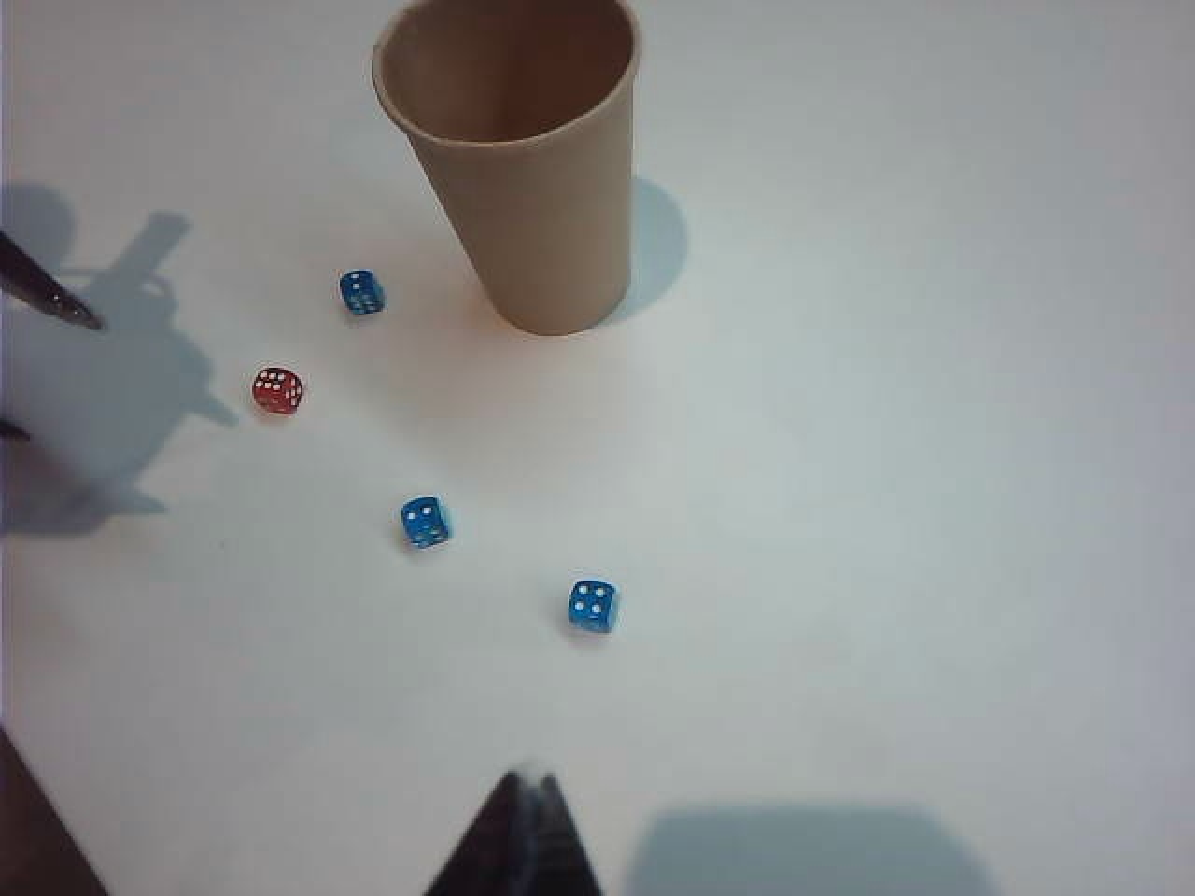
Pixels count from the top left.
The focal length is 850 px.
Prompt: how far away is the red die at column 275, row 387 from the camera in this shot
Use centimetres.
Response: 28.7 cm

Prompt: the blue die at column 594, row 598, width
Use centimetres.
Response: 1.3 cm

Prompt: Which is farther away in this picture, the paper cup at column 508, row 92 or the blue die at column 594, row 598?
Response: the paper cup

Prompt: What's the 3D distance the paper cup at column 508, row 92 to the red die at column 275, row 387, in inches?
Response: 4.9 in

